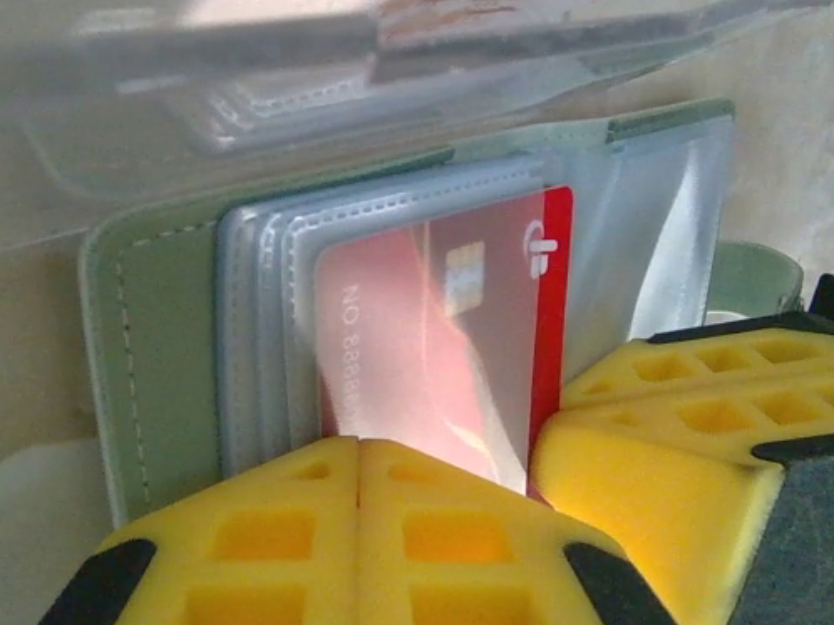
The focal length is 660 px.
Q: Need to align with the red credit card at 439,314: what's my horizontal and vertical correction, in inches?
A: right: 0.5 inches, up: 0.7 inches
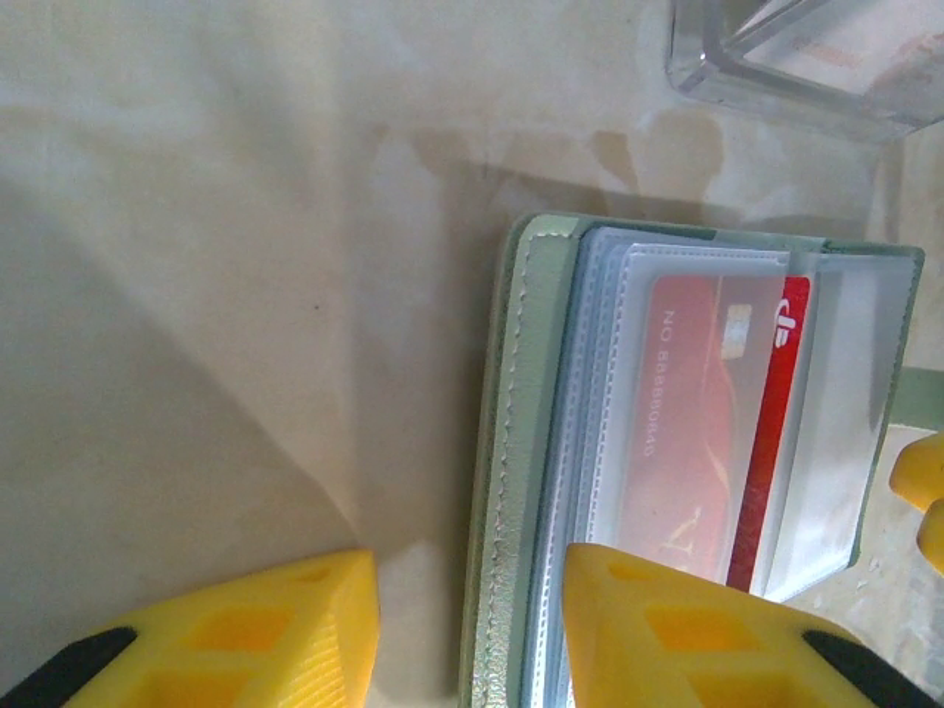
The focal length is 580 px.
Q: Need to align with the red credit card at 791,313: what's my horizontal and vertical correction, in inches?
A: right: 2.8 inches, up: 1.0 inches
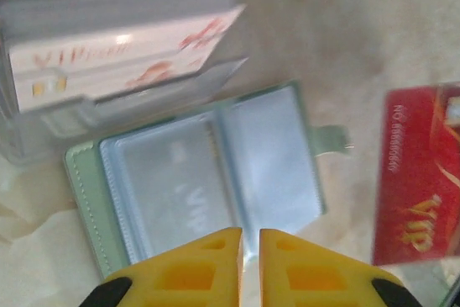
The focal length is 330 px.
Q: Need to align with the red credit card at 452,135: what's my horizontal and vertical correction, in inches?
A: right: 2.9 inches, up: 0.6 inches
